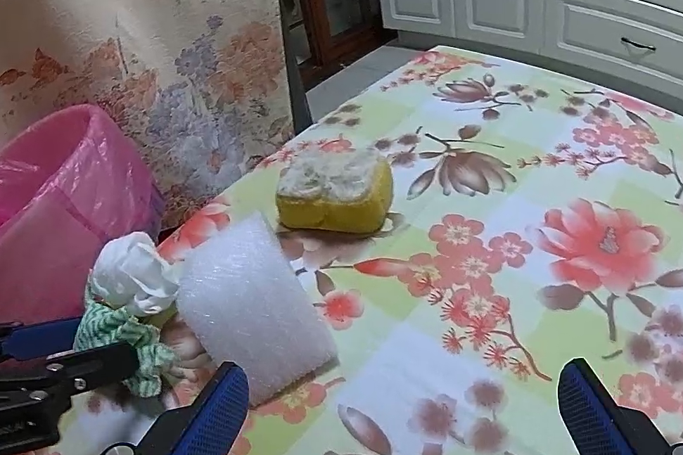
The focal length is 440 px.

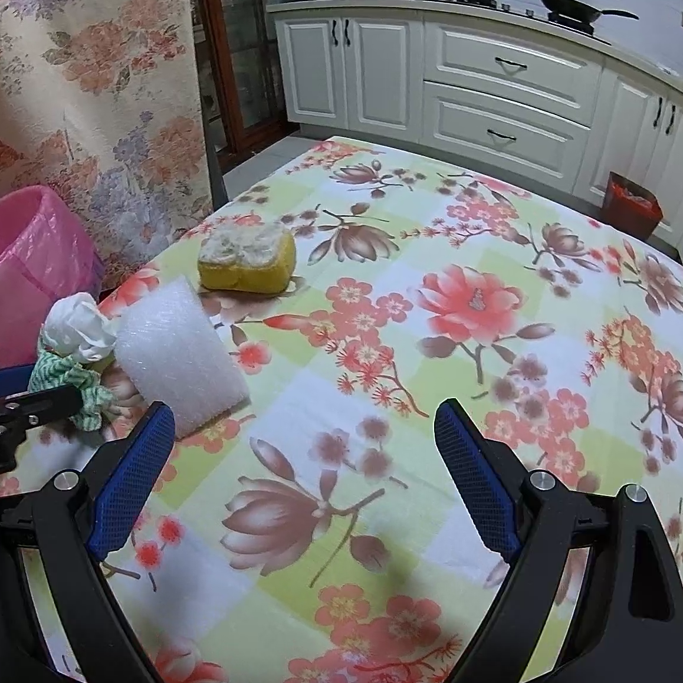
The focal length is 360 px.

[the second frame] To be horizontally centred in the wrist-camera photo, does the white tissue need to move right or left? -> Right
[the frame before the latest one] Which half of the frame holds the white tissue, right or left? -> Left
